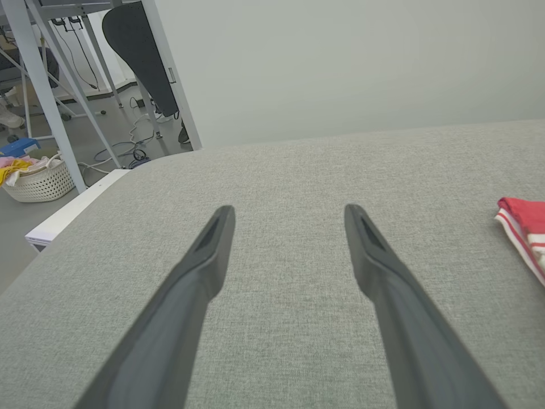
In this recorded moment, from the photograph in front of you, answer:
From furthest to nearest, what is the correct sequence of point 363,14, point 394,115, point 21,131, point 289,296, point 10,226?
point 21,131 → point 10,226 → point 394,115 → point 363,14 → point 289,296

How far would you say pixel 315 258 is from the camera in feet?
0.782

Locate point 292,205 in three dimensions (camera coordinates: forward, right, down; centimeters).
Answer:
(29.8, 2.2, 0.1)

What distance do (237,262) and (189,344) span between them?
0.608 ft

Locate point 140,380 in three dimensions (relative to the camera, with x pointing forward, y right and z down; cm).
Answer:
(5.3, -2.5, 3.4)

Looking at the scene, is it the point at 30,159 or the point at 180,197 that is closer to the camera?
the point at 180,197

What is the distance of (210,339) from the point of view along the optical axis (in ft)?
0.671

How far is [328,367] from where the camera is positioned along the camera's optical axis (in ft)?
0.578

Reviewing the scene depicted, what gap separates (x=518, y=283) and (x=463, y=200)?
0.092m

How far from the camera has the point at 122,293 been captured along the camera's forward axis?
25.0 cm

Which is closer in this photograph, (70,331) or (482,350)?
(482,350)

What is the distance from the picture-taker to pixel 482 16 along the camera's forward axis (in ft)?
1.618

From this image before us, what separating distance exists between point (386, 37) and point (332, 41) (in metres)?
0.108

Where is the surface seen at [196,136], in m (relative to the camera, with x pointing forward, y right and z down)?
(0.756, -0.207, -0.188)

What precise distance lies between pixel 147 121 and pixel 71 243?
1.892 meters

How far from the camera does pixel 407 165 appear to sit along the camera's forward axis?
321 mm

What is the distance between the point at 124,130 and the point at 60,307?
6.373 feet

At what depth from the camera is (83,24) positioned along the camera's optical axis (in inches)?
79.01

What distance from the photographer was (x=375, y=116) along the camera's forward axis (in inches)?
25.57

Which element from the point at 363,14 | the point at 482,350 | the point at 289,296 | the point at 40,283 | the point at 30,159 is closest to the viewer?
the point at 482,350

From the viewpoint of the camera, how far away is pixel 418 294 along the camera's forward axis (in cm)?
7.0

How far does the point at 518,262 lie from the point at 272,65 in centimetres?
57.4

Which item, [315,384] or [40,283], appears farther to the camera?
[40,283]
